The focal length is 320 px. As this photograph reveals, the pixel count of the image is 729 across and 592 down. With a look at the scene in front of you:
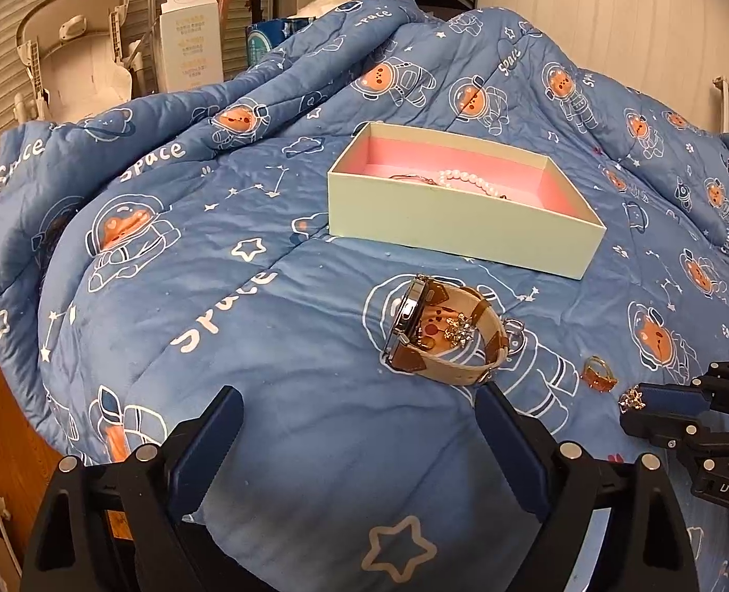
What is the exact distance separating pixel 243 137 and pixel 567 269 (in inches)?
14.11

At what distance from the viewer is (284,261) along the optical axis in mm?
196

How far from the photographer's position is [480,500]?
0.10m

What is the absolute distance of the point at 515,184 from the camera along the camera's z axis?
306mm

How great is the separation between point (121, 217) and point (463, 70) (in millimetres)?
466

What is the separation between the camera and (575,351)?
15.9cm

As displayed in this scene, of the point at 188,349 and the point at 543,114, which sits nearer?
the point at 188,349

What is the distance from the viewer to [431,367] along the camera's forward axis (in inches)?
5.43

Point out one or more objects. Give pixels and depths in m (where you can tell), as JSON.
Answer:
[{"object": "blue space-bear quilt", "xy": [256, 363], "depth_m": 0.138}, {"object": "pearl bracelet", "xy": [464, 179]}, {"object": "white carton", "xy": [189, 36]}, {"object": "pale green box", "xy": [459, 228], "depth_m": 0.201}, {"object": "crystal brooch", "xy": [459, 329], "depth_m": 0.165}]

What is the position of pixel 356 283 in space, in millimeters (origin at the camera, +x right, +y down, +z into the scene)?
(-5, -7, 185)

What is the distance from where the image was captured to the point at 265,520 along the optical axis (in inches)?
3.64

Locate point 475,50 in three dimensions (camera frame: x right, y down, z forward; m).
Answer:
(0.168, -0.367, 0.349)

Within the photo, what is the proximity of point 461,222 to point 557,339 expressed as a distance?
0.316ft

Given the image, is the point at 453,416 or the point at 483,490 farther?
the point at 453,416

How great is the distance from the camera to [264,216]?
0.757 ft

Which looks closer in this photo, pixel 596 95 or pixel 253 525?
pixel 253 525

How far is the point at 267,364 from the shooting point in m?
0.14

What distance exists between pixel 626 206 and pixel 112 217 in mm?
582
